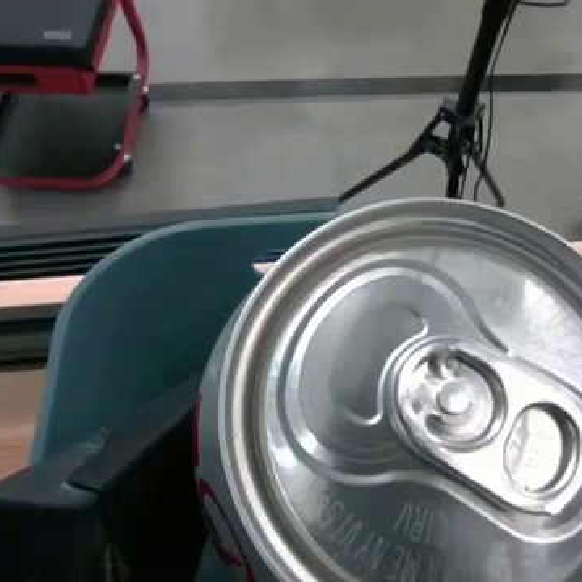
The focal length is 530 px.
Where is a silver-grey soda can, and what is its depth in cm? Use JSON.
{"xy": [438, 443], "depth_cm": 6.6}
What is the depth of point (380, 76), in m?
1.511
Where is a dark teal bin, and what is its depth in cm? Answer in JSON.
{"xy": [152, 304], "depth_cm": 15.4}
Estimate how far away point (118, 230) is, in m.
0.596
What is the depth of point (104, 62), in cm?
140.2
